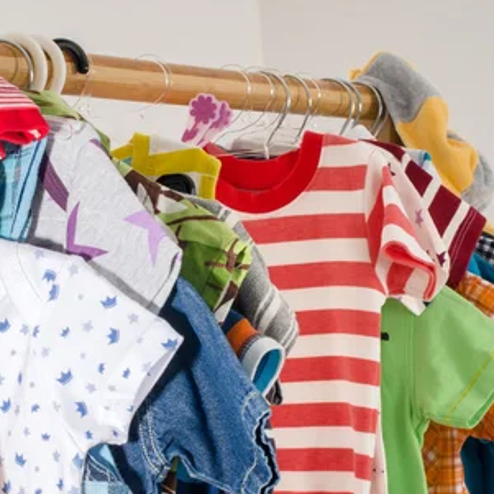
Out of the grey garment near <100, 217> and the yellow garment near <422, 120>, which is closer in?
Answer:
The grey garment, it seems.
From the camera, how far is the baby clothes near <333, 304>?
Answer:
Looks like 139.4 cm.
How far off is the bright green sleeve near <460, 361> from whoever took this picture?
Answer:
Roughly 139.6 cm from the viewpoint.
